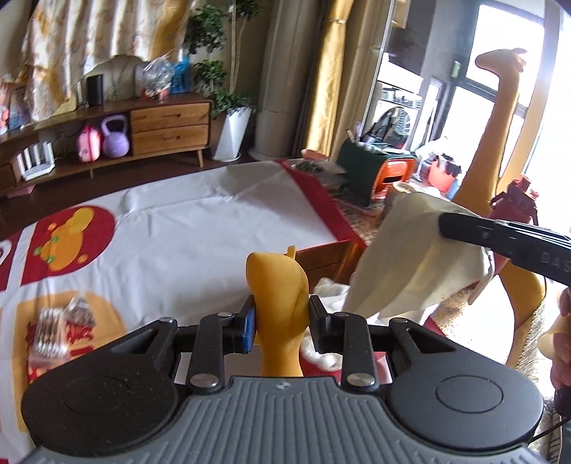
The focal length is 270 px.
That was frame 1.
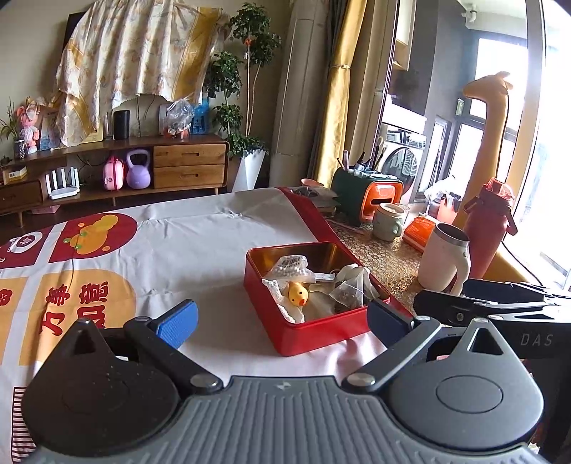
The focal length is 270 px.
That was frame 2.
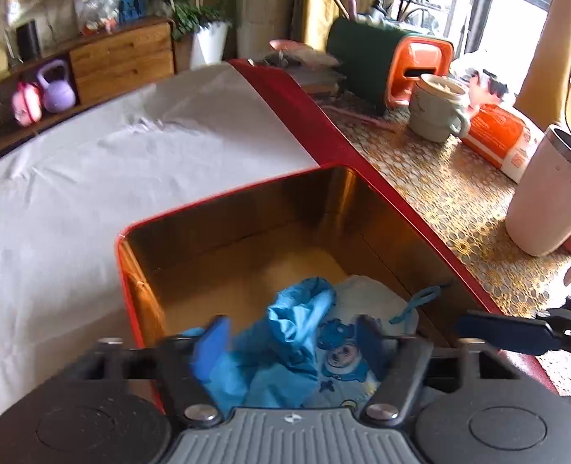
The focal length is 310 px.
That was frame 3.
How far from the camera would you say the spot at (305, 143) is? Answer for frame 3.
336 millimetres
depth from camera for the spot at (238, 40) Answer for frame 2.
1477 millimetres
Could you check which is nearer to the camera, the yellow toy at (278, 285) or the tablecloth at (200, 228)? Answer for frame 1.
The yellow toy
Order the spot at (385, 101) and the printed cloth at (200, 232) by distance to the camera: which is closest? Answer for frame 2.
The printed cloth at (200, 232)
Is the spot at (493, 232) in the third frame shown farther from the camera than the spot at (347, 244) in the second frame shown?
No
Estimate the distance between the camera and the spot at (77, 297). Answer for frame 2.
338 millimetres
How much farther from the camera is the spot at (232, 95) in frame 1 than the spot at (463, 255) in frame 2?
1095 millimetres
